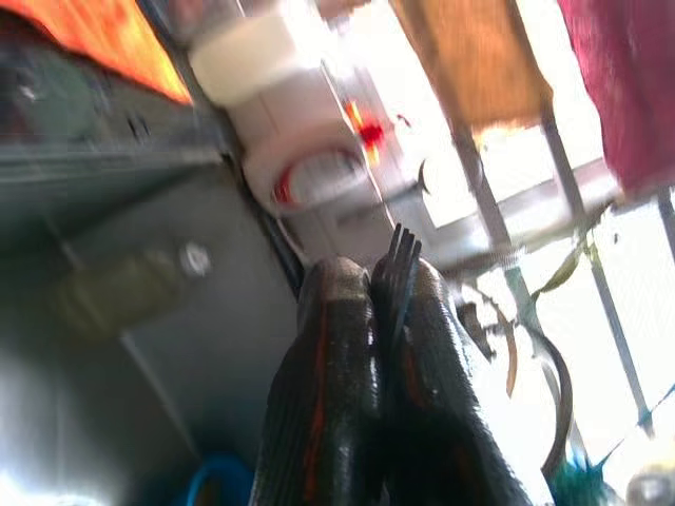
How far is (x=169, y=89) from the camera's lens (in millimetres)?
348

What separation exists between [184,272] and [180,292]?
0.099 ft

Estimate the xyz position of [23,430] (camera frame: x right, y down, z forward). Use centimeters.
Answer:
(-26.9, 15.4, 35.6)

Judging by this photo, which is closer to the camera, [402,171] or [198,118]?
[198,118]

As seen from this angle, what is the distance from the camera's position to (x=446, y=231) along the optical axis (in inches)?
21.15

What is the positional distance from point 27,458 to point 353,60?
50.7 centimetres

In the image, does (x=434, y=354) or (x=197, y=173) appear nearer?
(x=434, y=354)

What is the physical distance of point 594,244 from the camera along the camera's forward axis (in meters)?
0.511

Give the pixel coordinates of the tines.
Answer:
(401, 252)

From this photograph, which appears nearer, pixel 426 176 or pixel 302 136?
pixel 302 136

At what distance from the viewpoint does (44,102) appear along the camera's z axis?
20.1 cm

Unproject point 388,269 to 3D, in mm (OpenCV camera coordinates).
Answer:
(9, 4, 82)

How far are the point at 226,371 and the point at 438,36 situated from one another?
46.6 centimetres

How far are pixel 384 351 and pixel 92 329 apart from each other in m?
0.459

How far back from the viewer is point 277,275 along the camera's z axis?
480 millimetres

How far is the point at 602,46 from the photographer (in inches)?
18.14

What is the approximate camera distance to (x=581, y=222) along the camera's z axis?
0.514 m

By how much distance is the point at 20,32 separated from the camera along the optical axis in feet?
0.676
